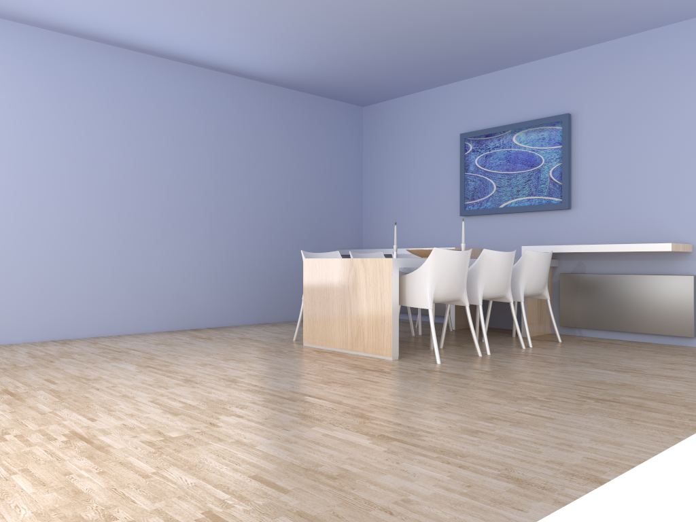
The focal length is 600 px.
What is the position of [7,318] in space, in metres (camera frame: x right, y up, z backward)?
(-2.84, -0.48, -5.01)

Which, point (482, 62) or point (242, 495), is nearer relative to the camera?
point (242, 495)

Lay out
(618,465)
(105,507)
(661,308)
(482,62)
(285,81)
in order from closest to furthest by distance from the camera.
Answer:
(105,507) → (618,465) → (661,308) → (482,62) → (285,81)

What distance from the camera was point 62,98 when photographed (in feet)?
17.4

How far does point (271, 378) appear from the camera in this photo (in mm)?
3553

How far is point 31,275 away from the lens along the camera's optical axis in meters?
5.14

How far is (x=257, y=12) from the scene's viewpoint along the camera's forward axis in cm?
485

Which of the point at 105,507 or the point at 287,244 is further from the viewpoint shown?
the point at 287,244

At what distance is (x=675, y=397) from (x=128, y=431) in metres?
2.64

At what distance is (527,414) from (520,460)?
26.0 inches

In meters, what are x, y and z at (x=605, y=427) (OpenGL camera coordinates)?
(1.07, -0.70, -2.52)

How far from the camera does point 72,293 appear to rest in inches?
211

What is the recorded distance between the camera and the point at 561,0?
182 inches

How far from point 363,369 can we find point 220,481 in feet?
6.70

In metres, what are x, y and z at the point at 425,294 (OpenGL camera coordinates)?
(0.54, -0.24, -4.21)

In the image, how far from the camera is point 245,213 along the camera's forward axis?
21.6 ft

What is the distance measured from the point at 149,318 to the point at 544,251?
3.78 meters

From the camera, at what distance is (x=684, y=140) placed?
5.00m

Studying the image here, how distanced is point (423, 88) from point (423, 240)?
1.76 metres

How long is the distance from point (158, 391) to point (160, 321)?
284 cm

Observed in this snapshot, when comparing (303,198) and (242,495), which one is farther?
(303,198)

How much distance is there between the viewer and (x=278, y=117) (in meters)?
6.89

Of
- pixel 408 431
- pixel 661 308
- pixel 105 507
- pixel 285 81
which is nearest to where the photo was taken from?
pixel 105 507
